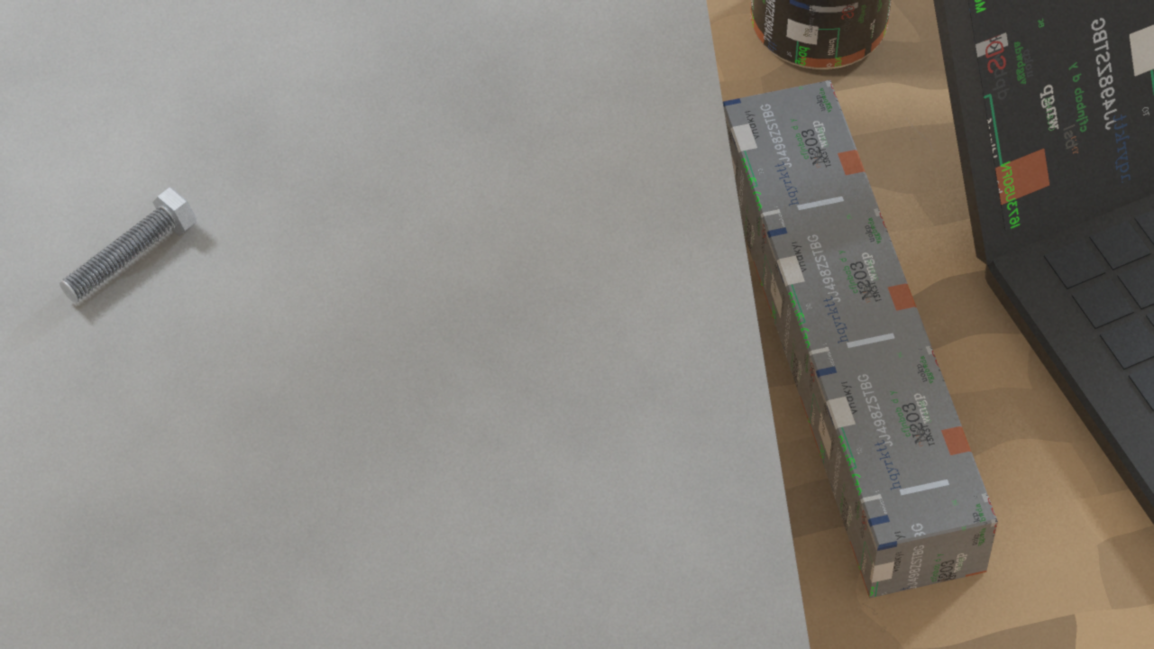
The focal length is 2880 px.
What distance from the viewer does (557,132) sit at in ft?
2.80

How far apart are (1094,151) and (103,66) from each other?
0.36 metres

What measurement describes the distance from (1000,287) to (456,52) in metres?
0.25

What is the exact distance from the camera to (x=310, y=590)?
2.520 feet

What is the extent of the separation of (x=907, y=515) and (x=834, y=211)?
125 millimetres

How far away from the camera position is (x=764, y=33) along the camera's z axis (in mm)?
1091

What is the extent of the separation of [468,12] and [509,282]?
0.335 feet

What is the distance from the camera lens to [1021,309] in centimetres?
102.0

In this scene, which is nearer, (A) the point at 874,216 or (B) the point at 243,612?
(B) the point at 243,612

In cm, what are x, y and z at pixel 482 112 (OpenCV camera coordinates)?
(-2.8, -6.3, 85.9)

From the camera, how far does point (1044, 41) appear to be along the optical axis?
39.44 inches

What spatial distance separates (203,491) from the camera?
2.577 feet

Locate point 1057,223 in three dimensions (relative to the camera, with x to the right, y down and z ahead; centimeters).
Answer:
(17.3, -3.6, 103.6)

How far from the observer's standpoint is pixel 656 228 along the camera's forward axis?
0.83m

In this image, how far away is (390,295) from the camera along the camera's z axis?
82.2cm

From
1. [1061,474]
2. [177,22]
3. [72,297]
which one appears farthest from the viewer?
[1061,474]
